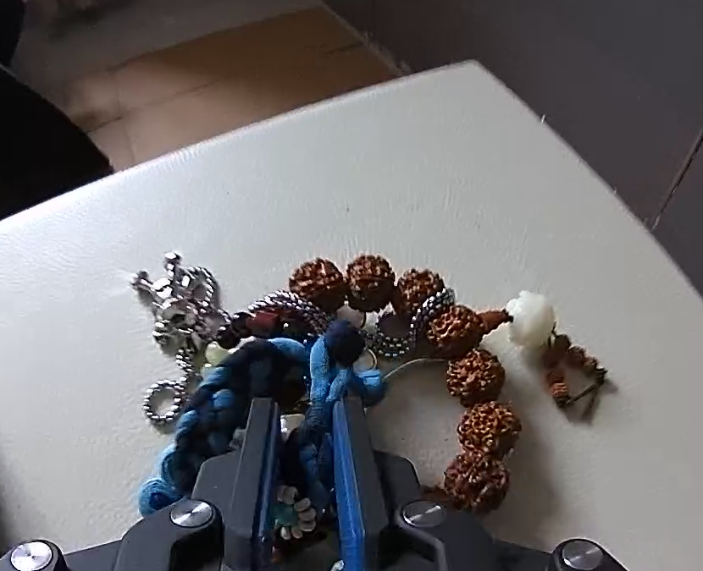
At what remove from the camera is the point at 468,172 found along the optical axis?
0.222m

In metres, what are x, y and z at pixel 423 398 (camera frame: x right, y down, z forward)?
(0.024, 0.037, 0.168)

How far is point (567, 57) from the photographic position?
592 millimetres

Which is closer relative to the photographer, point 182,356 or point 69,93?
point 182,356

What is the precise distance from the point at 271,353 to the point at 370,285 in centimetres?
4.6

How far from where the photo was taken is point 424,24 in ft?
2.800

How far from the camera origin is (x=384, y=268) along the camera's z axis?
17.0 centimetres

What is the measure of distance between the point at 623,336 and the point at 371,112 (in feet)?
0.504

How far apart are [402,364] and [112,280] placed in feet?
0.384

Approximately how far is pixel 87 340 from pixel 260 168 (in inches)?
4.13

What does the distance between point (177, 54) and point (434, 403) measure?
113.5cm

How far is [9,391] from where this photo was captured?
163 mm

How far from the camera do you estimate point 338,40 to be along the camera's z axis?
3.526 ft

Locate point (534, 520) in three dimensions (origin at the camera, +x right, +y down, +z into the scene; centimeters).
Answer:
(5.8, 7.2, 14.3)

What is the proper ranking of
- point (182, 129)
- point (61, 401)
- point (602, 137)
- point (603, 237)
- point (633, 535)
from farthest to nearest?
point (182, 129)
point (602, 137)
point (603, 237)
point (61, 401)
point (633, 535)

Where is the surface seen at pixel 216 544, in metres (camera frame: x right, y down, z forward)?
(-0.021, 0.042, 0.075)

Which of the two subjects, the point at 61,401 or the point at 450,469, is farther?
the point at 61,401

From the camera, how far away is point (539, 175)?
0.724 feet

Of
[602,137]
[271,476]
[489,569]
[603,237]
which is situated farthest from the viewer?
[602,137]

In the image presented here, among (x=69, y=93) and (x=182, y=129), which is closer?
(x=182, y=129)

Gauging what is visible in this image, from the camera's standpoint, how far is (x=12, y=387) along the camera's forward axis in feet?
0.538

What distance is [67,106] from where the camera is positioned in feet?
3.161

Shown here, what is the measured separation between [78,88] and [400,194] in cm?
108.6
